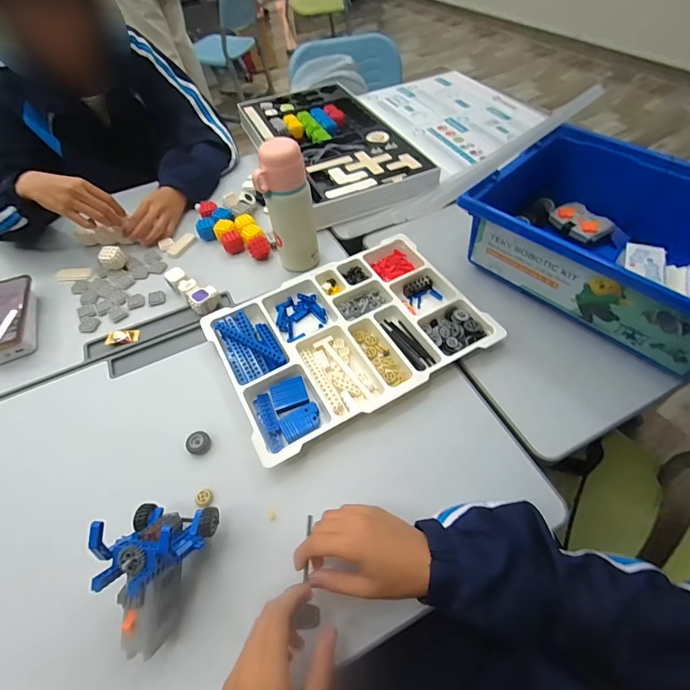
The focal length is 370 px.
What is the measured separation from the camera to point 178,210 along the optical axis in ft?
2.491

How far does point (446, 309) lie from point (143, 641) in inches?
20.74

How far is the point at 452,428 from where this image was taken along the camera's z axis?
19.56 inches

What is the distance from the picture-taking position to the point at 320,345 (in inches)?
21.90

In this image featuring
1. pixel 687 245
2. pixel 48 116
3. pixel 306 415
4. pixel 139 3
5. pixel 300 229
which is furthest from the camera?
pixel 139 3

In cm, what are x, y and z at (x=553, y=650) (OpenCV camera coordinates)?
(16.7, 24.4, 29.9)

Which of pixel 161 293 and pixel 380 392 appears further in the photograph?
pixel 161 293

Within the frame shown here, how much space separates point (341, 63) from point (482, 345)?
3.158ft

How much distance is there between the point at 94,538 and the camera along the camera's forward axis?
0.329 metres

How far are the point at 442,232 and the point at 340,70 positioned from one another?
2.395 feet

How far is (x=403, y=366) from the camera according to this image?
52.6cm

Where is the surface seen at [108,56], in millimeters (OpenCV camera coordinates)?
(-498, -608, 786)

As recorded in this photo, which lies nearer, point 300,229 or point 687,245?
point 300,229

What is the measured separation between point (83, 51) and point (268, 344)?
2.506 feet

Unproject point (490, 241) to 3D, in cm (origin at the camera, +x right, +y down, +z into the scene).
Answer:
(22.5, -16.0, 57.9)

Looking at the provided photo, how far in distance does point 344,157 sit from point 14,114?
0.662 metres

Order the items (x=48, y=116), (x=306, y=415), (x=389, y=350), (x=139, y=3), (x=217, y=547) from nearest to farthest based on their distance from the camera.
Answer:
(x=217, y=547) < (x=306, y=415) < (x=389, y=350) < (x=48, y=116) < (x=139, y=3)

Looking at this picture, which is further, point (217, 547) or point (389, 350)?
point (389, 350)

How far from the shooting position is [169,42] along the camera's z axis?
5.666 ft

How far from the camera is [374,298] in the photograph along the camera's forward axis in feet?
1.974

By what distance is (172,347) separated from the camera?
1.968 feet

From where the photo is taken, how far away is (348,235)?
716 millimetres

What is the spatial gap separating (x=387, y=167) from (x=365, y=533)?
688 mm
